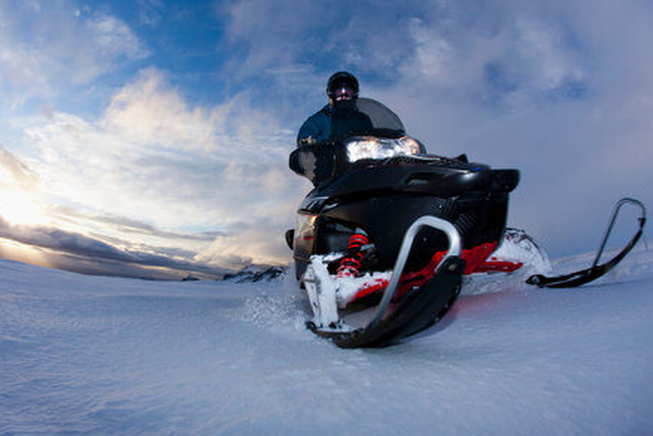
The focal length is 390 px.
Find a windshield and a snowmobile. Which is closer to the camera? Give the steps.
Windshield: at (380, 115), depth: about 209.1 cm
Snowmobile: at (398, 232), depth: about 140.0 cm
Compare the depths: 140.0 < 209.1
Answer: snowmobile
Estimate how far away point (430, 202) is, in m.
1.372
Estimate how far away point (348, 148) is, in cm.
171.0
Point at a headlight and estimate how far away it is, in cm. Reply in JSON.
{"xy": [380, 148], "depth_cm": 169.0}
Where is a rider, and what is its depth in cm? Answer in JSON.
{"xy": [336, 130], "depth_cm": 209.5}
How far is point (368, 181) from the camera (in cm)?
148.3
